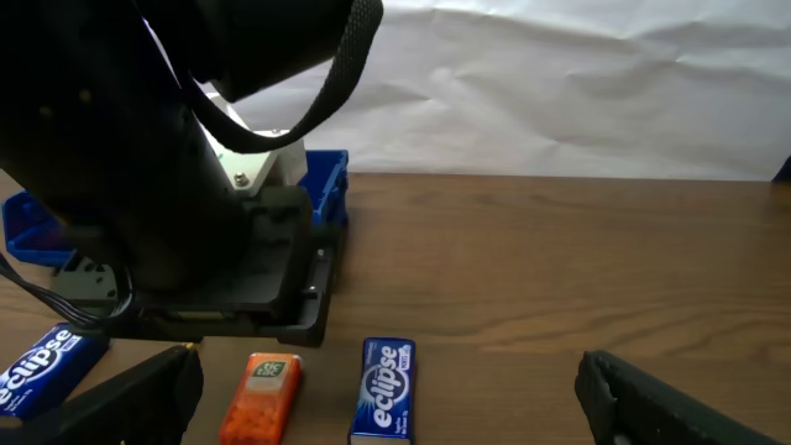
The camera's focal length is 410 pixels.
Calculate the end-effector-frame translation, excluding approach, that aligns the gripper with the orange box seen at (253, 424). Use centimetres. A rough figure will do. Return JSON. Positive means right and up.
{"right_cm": -9, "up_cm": -15}

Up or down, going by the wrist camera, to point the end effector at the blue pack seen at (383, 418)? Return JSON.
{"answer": "down"}

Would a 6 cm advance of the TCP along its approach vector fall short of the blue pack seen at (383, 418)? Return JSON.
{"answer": true}

